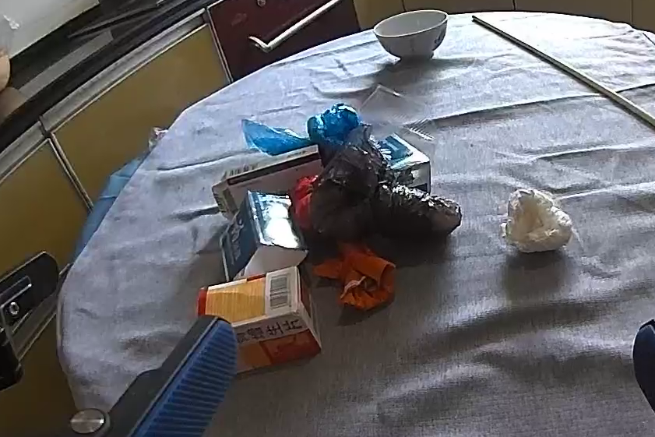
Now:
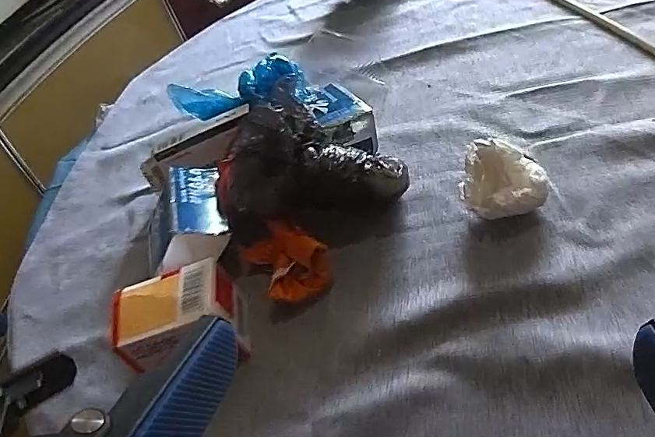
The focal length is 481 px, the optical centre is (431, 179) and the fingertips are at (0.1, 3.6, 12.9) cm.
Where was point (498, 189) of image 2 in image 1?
[533, 229]
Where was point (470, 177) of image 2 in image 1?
[512, 219]
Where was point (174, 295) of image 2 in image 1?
[262, 294]
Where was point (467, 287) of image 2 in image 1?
[506, 302]
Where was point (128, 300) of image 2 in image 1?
[215, 296]
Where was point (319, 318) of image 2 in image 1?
[382, 323]
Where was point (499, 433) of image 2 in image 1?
[531, 411]
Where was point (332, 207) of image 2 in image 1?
[395, 236]
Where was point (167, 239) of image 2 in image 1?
[251, 249]
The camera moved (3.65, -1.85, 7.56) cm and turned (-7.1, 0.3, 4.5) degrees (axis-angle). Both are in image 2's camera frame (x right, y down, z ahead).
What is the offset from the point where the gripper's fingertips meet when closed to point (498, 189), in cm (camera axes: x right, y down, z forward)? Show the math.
In image 1: (533, 229)
Lens distortion: too large to triangulate
Depth: about 28.5 cm
Right of the camera = (x - centre x) * depth / focal length = (498 - 431) * 28.5 / 481 = 4.0 cm
Down from the camera = (y - centre y) * depth / focal length = (189 - 179) * 28.5 / 481 = 0.6 cm
Offset = (right, down, depth) - fingertips = (4.0, 0.6, 28.5) - (0.1, 3.6, 12.9) = (3.9, -3.0, 15.6) cm
Is that point where the fingertips would close? no
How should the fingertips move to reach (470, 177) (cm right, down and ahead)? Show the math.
In image 1: (512, 219)
Lens distortion: small
With the camera's turn undone = (512, 219) rotated by (7.1, -0.3, -4.5) degrees = (510, 153)
Parallax in x = 510 - 470 = 40 px
Pixels from centre = 510 - 431 = 79 px
Depth = (focal length * move right - pixels from centre * move ahead) / parallax = (481 * 3.65 - 79 * 7.56) / 40 = (1755.65 - 597.24) / 40 = 1158.41 / 40 = 29.0 cm
Right of the camera = (x - centre x) * depth / focal length = (470 - 431) * 29.0 / 481 = 2.4 cm
Down from the camera = (y - centre y) * depth / focal length = (177 - 179) * 29.0 / 481 = -0.1 cm
Offset = (right, down, depth) - fingertips = (2.4, -0.1, 29.0) - (0.1, 3.6, 12.9) = (2.3, -3.7, 16.1) cm
Is that point where the fingertips would close? no
